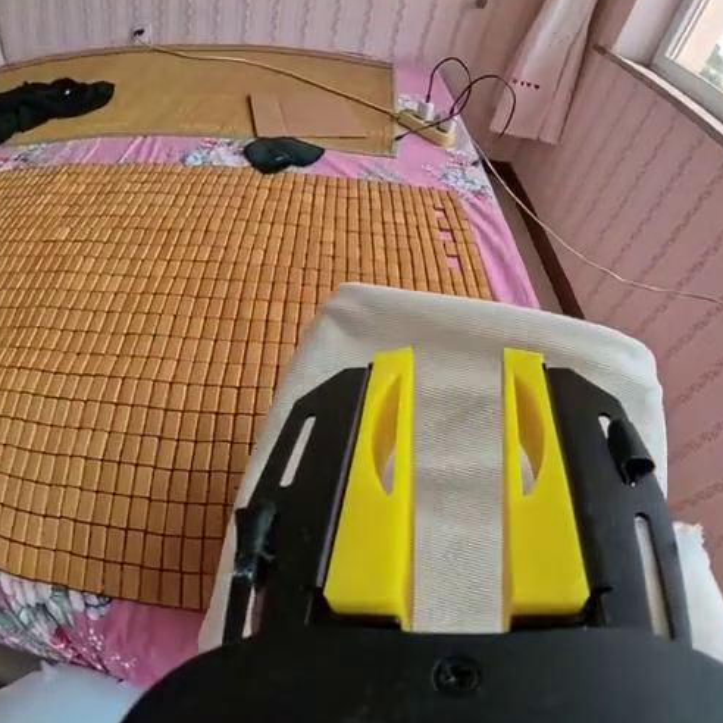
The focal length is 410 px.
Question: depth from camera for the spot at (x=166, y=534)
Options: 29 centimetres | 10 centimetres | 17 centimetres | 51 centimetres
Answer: 51 centimetres

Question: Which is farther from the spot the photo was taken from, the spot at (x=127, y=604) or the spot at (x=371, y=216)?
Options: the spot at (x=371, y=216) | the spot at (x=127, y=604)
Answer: the spot at (x=371, y=216)

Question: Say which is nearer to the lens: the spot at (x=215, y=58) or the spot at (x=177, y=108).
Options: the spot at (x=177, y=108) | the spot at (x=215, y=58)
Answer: the spot at (x=177, y=108)

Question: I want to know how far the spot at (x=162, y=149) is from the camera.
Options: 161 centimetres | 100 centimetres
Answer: 100 centimetres

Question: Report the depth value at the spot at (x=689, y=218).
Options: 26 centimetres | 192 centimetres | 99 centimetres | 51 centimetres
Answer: 99 centimetres

